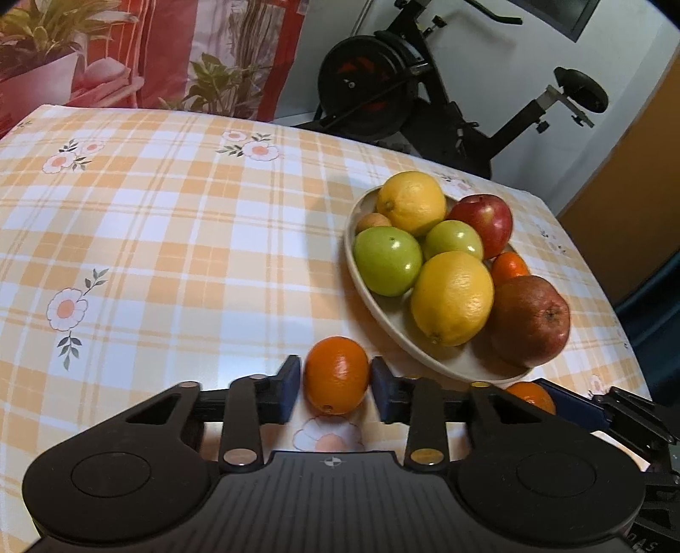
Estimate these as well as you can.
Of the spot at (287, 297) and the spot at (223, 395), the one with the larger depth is the spot at (287, 297).
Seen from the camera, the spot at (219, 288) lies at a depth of 19 cm.
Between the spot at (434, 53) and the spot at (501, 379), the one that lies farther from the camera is the spot at (434, 53).
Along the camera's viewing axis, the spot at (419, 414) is 8 cm out.
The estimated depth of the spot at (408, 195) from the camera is 23 cm.
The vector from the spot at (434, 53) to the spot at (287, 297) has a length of 145 cm.
